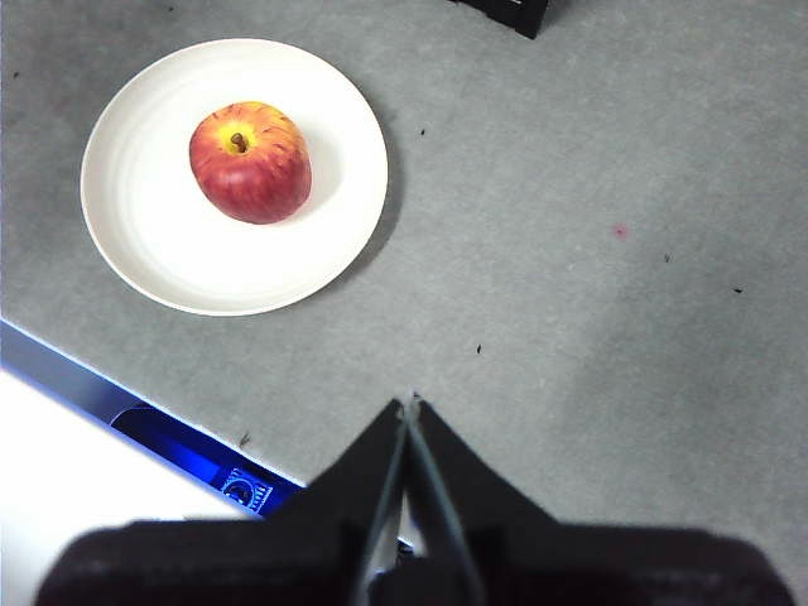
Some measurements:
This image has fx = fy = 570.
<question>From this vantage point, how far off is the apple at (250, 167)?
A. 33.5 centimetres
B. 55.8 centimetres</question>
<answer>A</answer>
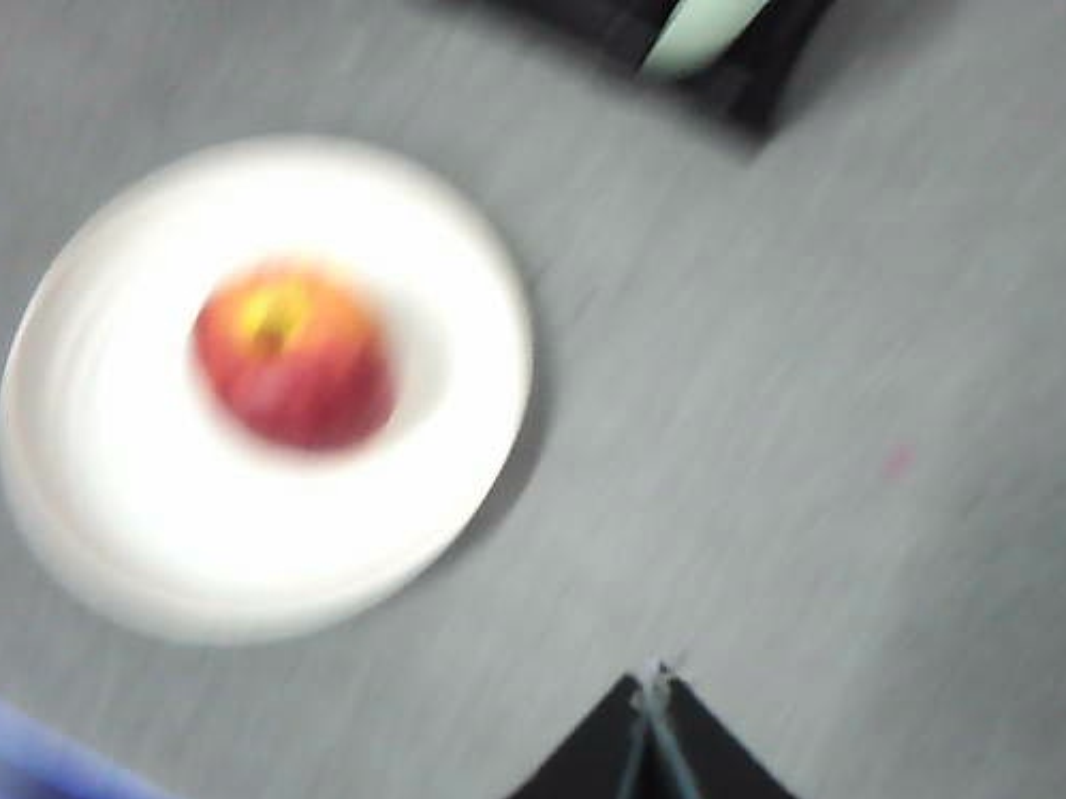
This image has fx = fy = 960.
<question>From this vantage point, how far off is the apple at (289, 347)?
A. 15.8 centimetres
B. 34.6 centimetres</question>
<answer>B</answer>
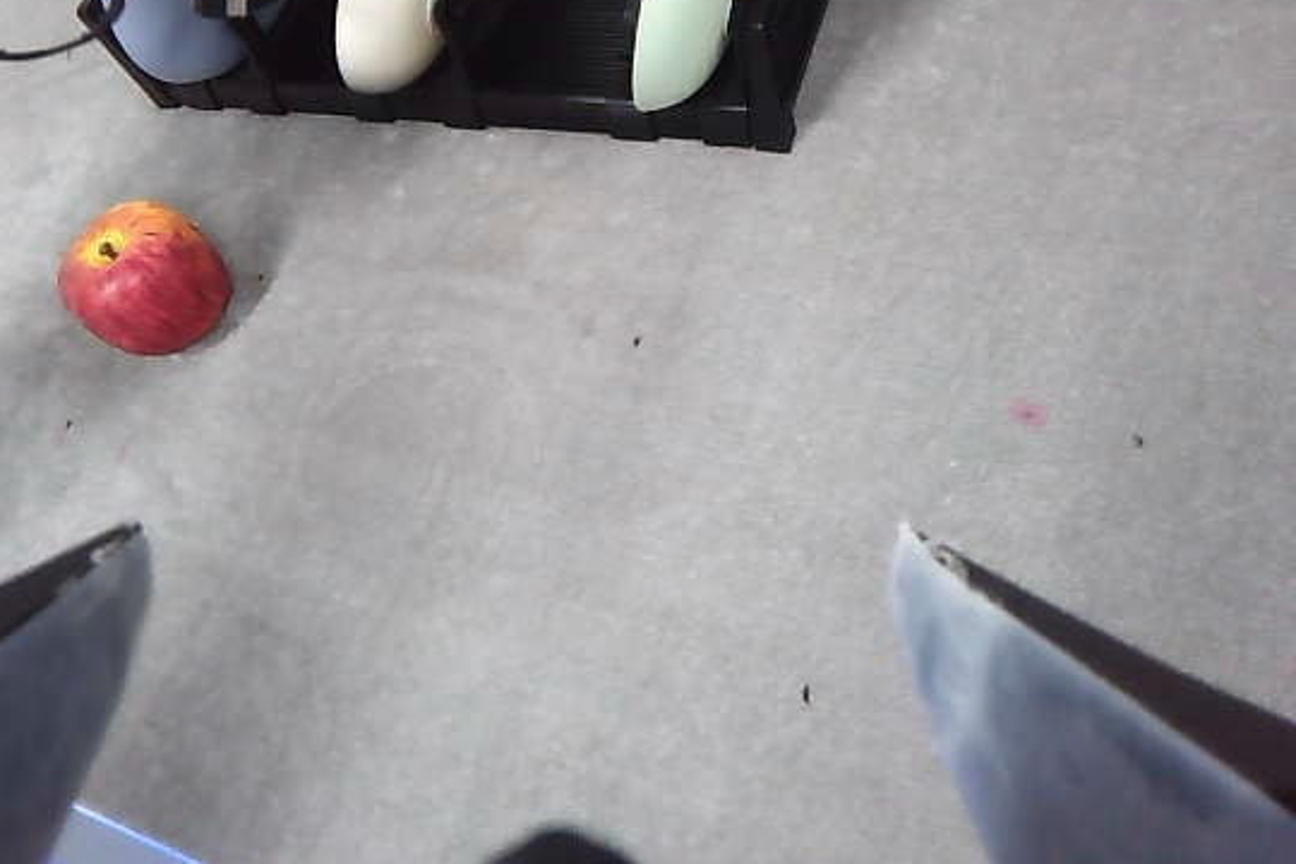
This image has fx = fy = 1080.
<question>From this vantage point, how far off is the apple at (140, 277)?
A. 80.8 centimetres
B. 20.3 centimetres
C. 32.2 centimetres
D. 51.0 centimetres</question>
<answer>D</answer>
